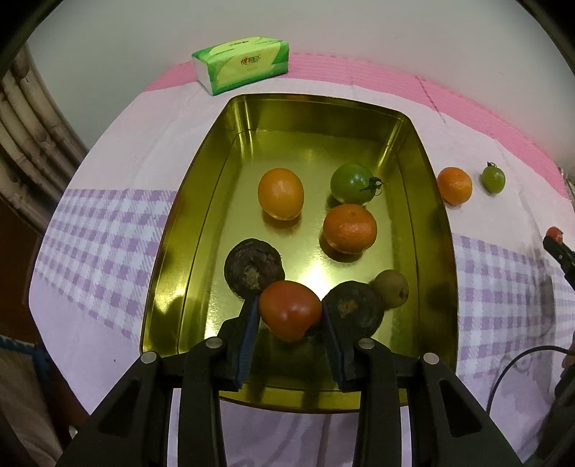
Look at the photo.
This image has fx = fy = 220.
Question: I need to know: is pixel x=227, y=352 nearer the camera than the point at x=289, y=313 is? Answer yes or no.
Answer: Yes

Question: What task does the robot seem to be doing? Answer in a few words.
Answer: Picking up or placing round produce in a tray.

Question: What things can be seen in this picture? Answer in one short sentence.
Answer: A black gripper, a shiny gold tray, several round fruit-like items in orange, green, brown and dark colours, a green and white packet, and a table with a checked cloth are in view.

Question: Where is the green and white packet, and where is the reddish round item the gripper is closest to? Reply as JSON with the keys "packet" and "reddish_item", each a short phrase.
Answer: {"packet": "on the table, behind the gold tray", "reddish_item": "between the gripper's fingers, over the gold tray"}

